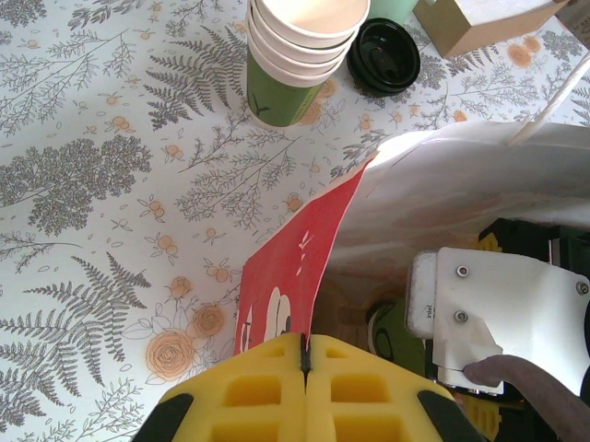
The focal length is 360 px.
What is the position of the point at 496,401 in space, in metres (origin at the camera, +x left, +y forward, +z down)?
(-0.106, 0.190, 0.097)

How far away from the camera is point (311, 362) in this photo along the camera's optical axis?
0.246 ft

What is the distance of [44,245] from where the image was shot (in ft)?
1.015

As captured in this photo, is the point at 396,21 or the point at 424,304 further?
the point at 396,21

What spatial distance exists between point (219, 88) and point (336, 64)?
15.4 cm

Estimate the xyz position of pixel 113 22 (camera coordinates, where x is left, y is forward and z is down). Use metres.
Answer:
(0.201, 0.387, -0.217)

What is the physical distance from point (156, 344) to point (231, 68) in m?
0.301

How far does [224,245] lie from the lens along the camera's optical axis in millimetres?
347

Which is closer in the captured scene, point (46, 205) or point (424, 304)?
point (424, 304)

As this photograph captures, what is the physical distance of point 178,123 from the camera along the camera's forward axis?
372mm

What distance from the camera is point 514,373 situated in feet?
0.338

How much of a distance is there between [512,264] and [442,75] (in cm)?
40.2

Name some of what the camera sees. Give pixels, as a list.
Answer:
- bag [293,267]

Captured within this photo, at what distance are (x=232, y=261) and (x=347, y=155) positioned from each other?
177mm

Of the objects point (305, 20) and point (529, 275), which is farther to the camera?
point (305, 20)

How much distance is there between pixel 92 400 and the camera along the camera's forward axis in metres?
0.286

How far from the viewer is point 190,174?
0.359m

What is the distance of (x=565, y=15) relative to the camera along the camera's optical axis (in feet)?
2.066
